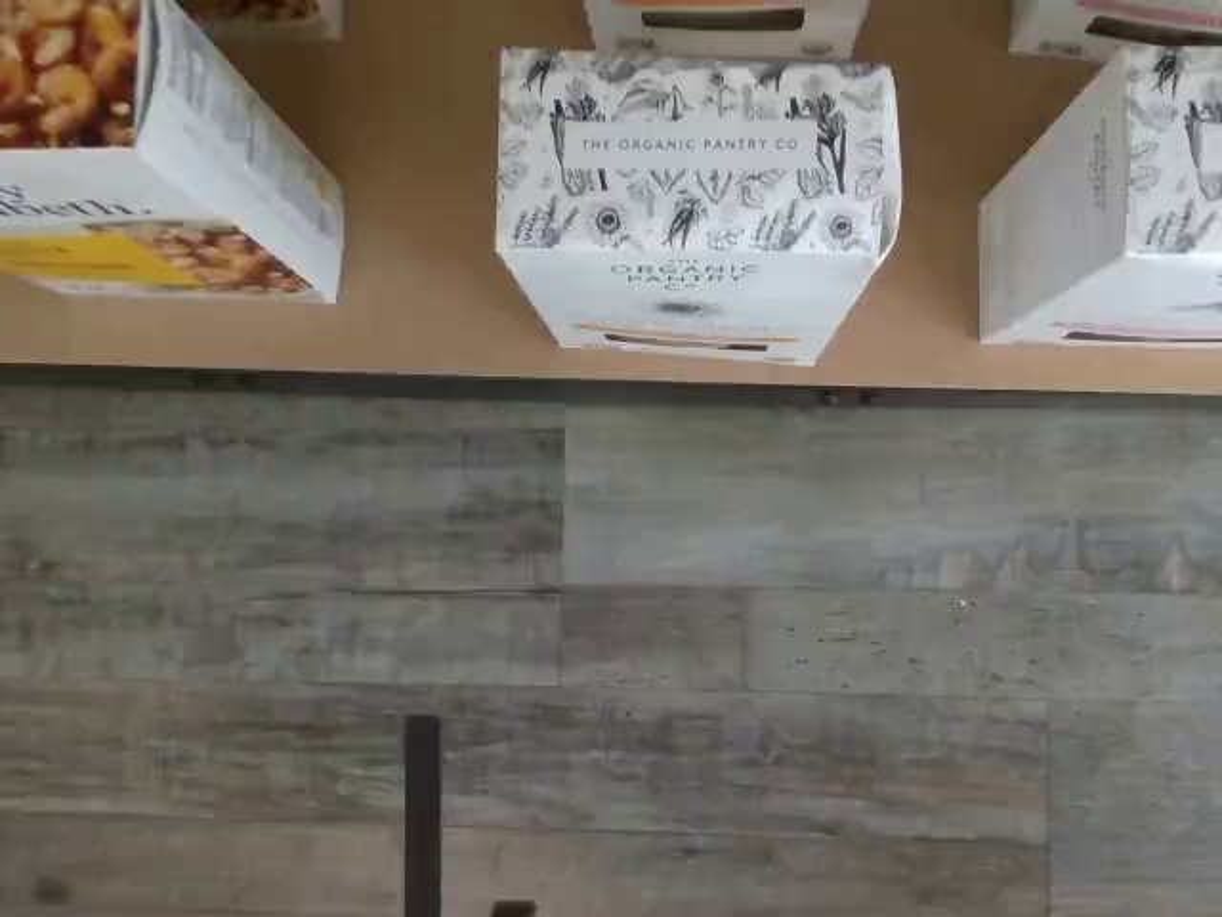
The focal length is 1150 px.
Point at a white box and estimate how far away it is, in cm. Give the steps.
Pixel: (701, 209)
Opposite edges: (498, 199), (898, 217)
Size in the image = sqrt((898 - 498)^2 + (217 - 199)^2) = 400 px
Physical size: about 12.2 cm
Distance = focal length * physical size / size in the image = 1150 * 12.2 / 400 = 35.1 cm
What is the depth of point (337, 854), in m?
0.597
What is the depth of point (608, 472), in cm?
60.5
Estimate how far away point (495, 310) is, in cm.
53.8
